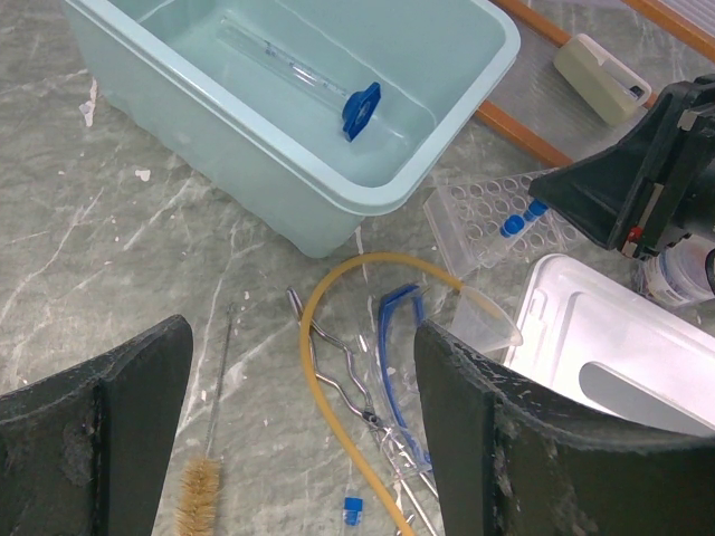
Turn the picture a quarter turn counterclockwise: would the amber rubber tubing seen at (373,257) be below or above the brush seen at (196,513)? Format: JSON
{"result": "above"}
If the brush seen at (196,513) is towed to the right on screen, is it being pulled toward the amber rubber tubing seen at (373,257)? Format: JSON
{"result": "yes"}
